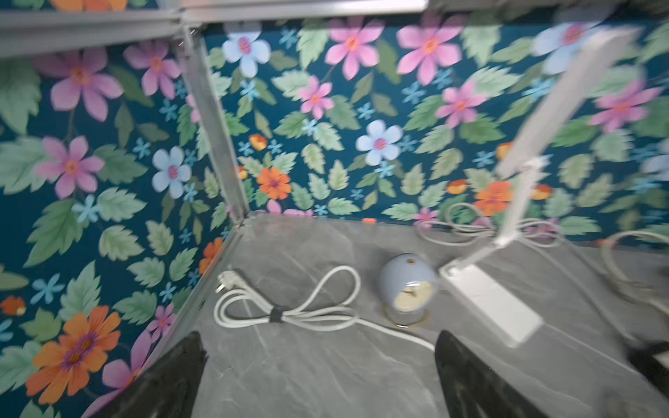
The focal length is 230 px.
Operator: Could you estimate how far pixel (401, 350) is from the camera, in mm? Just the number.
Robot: 353
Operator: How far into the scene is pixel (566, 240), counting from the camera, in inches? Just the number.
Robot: 19.8
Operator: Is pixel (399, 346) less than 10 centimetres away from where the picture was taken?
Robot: No.
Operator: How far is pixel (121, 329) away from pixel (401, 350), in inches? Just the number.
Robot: 17.2
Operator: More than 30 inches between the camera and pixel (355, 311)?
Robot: No.
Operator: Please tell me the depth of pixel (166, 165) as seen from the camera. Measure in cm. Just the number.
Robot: 42.7
